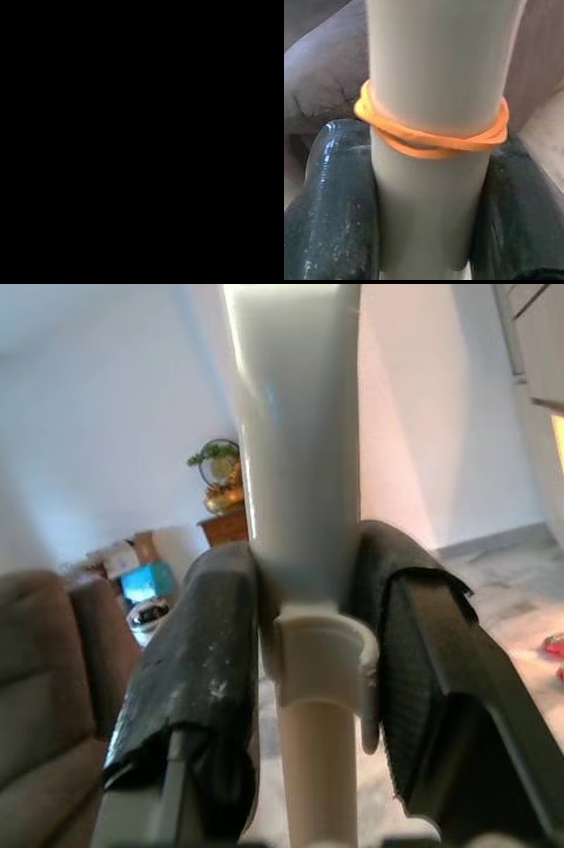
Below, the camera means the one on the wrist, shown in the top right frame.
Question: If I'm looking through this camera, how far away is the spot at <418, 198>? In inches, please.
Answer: Approx. 2.8in

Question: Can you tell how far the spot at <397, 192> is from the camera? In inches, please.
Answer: Approx. 2.8in

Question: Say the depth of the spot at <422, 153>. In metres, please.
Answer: Approx. 0.064m

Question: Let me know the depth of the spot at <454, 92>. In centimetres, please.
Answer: Approx. 6.3cm

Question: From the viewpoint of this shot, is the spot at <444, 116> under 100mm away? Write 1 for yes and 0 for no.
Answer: 1

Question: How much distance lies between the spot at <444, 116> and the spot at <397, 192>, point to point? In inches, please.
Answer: Approx. 0.7in

